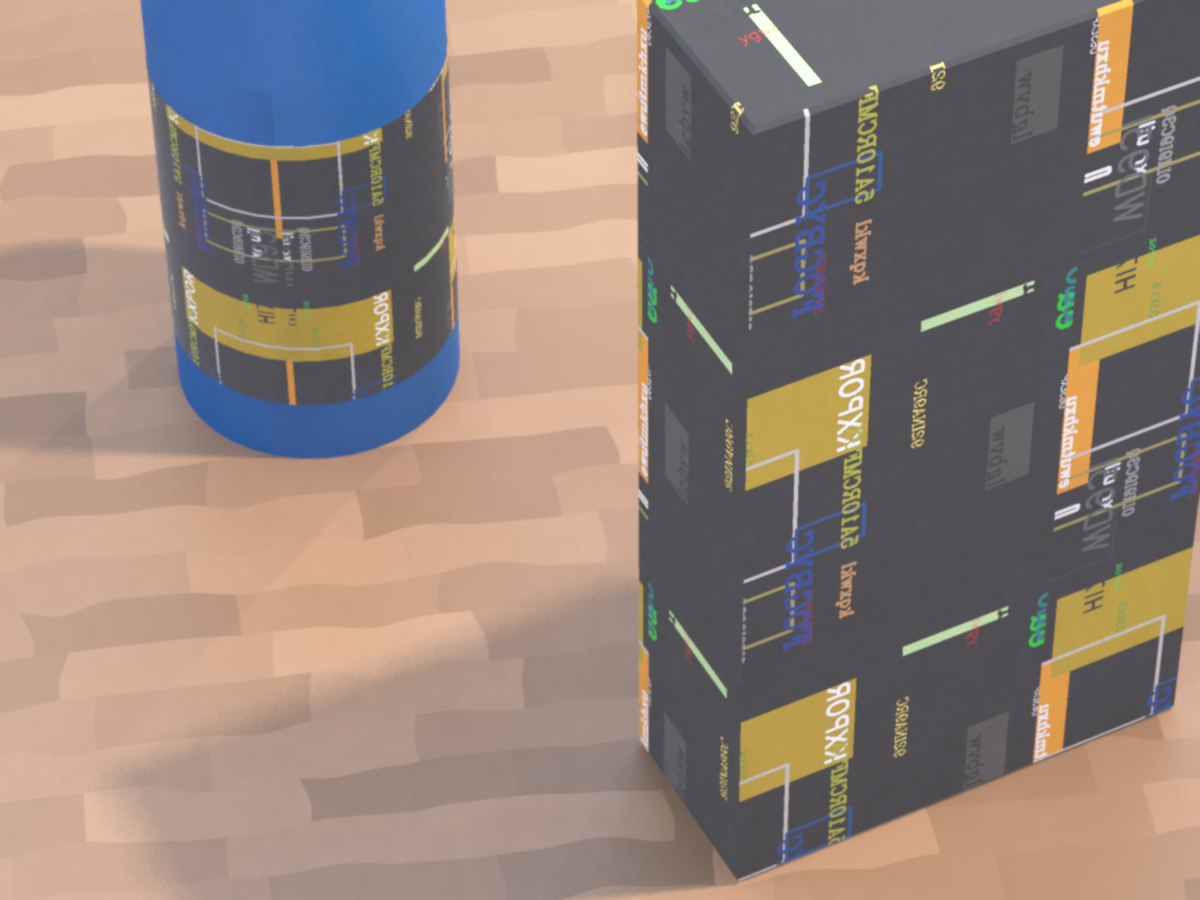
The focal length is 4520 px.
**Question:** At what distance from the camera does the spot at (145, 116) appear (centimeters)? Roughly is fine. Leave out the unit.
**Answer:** 97

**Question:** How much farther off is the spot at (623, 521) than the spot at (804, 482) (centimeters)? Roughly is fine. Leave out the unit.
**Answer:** 13

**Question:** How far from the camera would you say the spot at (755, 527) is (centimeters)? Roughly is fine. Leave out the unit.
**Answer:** 76

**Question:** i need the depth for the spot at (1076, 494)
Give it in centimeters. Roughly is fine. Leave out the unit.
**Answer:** 79

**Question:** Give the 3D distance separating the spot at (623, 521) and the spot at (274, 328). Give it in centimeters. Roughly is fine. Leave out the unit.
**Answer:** 8

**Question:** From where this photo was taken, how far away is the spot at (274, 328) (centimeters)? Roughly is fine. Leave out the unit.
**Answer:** 87

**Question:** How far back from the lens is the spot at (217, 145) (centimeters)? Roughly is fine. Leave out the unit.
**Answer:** 84

